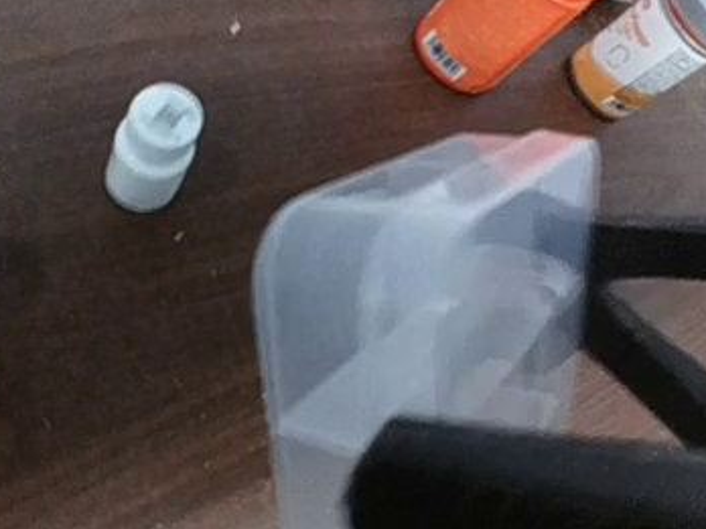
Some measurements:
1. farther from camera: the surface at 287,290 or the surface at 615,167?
the surface at 615,167
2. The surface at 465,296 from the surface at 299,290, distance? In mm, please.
approx. 18 millimeters
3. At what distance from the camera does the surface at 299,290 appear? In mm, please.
approx. 73 millimeters
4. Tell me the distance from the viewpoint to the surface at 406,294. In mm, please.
approx. 66 millimeters
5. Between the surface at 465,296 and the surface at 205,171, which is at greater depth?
the surface at 205,171
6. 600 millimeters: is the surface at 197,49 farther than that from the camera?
no
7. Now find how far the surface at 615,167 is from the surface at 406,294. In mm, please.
approx. 381 millimeters
